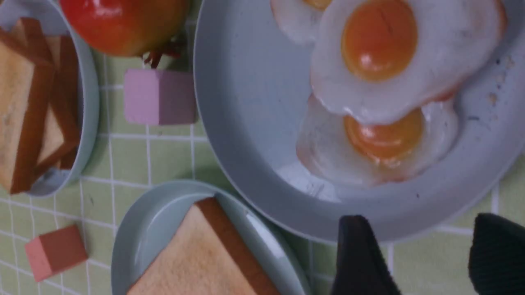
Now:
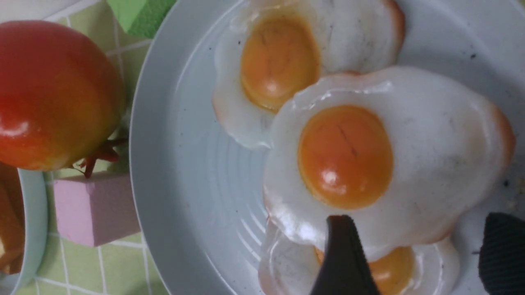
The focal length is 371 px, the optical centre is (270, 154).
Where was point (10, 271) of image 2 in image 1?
[61, 167]
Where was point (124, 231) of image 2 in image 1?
[180, 119]
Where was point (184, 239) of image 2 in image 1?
[232, 124]
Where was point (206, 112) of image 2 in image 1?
[262, 17]
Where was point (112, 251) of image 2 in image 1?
[161, 145]
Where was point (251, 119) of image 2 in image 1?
[303, 18]
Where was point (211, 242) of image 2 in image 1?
[254, 127]
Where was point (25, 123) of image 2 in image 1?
[120, 4]
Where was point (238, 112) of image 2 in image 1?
[292, 13]
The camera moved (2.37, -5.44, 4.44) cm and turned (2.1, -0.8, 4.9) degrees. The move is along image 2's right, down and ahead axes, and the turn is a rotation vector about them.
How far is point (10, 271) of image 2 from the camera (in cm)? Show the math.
Match in image 1: (61, 167)
Lens distortion: small
Without the rotation = (61, 167) rotated by (-2.1, 0.8, -4.9) degrees = (70, 198)
Shift in y = 198 - 271 = -73 px
Pixels from centre = 198 - 154 = 44 px
Depth = (focal length · move down - pixels from centre · move ahead) / shift = (371 · (-5.44) - 44 · 4.44) / (-73) = (-2018.24 - 195.36) / (-73) = -2213.6 / (-73) = 30.3 cm
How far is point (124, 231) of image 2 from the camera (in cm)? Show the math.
Match in image 1: (180, 119)
Lens distortion: small
Without the rotation = (180, 119) rotated by (-2.1, 0.8, -4.9) degrees = (184, 140)
Shift in y = 140 - 231 = -91 px
Pixels from centre = 140 - 154 = -14 px
Depth = (focal length · move down - pixels from centre · move ahead) / shift = (371 · (-5.44) - (-14) · 4.44) / (-91) = (-2018.24 - (-62.16)) / (-91) = -1956.08 / (-91) = 21.5 cm
